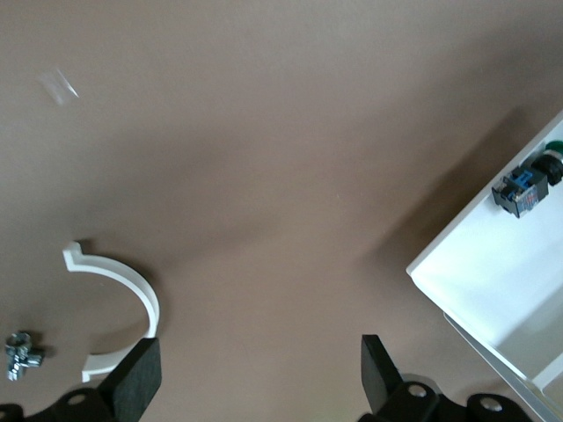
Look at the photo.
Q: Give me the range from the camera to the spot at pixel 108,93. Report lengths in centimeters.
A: 33.6 centimeters
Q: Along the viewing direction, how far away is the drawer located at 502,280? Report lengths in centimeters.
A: 42.6 centimeters
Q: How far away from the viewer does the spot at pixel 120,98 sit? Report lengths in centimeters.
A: 33.9 centimeters
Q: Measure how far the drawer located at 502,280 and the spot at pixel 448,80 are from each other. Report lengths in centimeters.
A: 25.6 centimeters
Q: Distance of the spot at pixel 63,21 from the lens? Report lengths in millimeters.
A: 308 millimeters
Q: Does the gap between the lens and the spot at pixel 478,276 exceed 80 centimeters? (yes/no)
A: no
